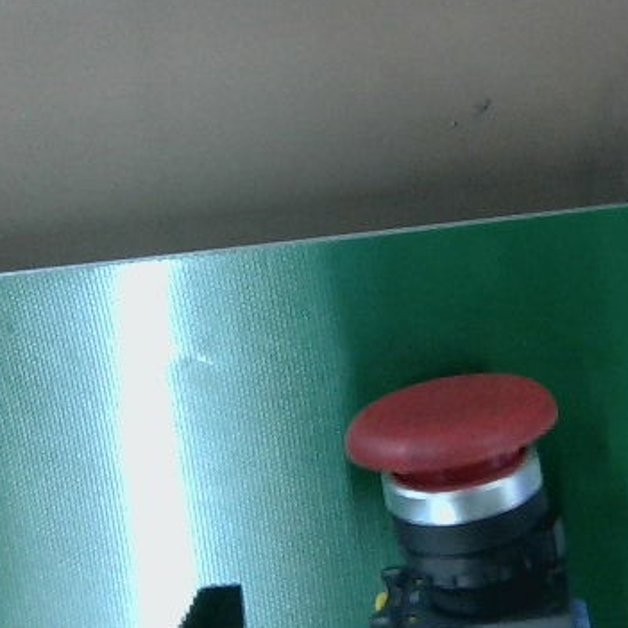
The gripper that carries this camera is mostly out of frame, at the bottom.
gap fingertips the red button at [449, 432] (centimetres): 3
